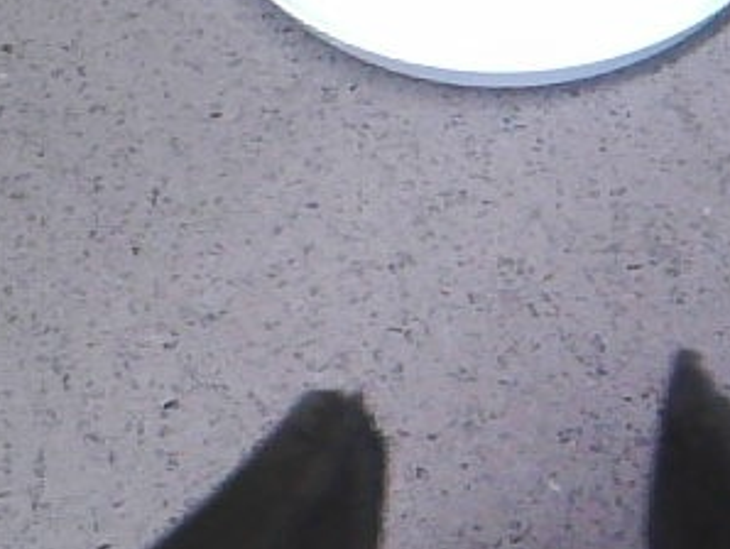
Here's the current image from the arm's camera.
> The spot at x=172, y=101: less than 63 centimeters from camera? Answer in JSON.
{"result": true}
